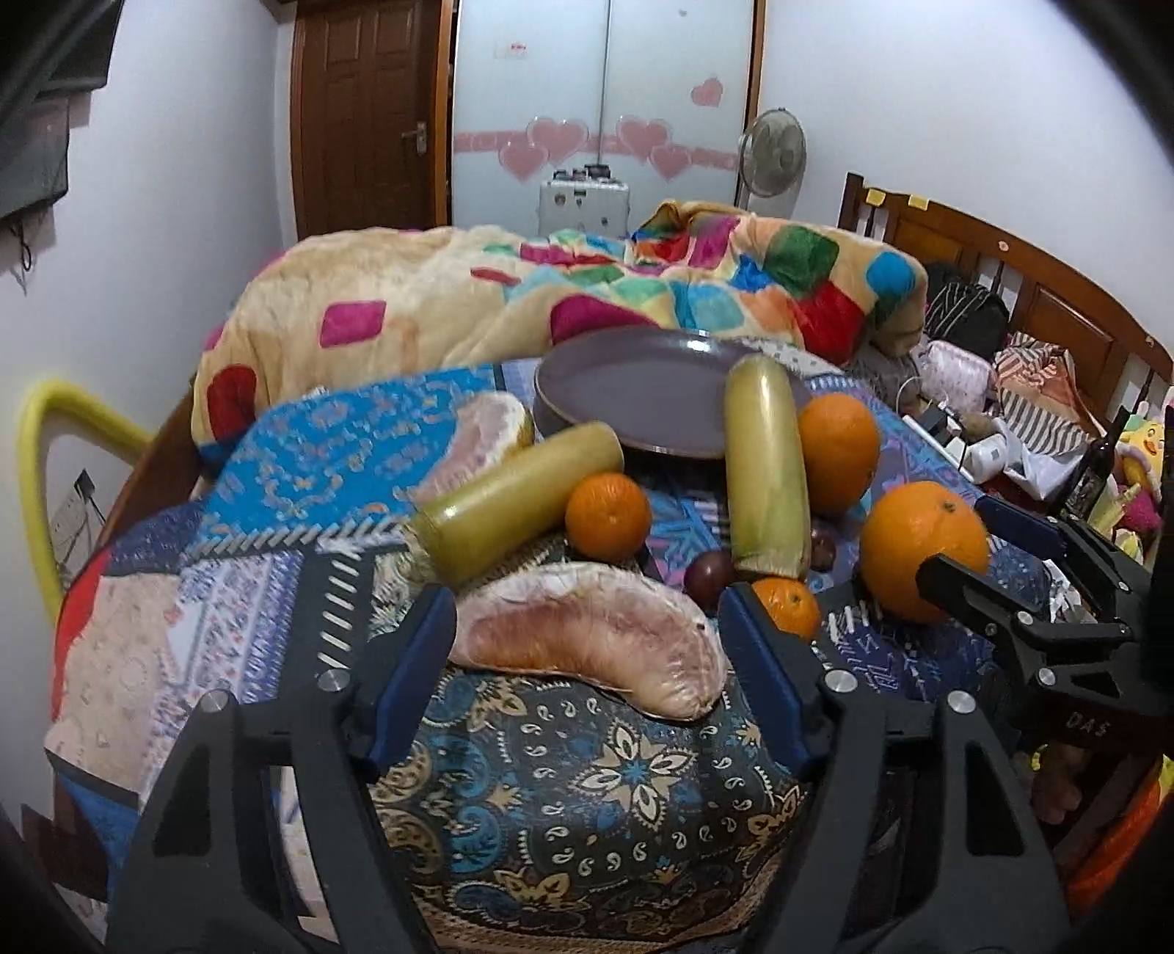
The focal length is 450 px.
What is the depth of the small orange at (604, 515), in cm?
18.5
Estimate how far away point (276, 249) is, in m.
1.85
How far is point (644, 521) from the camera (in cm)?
18.6
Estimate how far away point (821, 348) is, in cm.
62.3
